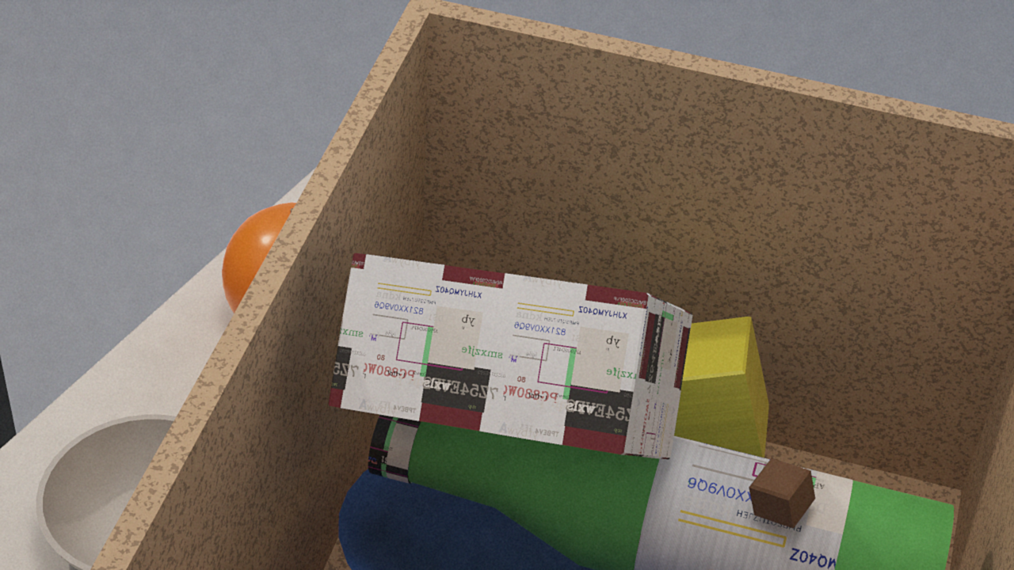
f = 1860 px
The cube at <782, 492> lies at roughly 28 in from the camera.
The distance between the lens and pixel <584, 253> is 35 in.
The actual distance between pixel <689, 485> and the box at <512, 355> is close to 4 in.
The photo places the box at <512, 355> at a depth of 27 in.
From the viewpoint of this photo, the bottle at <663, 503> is 29 in away.
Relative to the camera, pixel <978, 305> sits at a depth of 33 in.
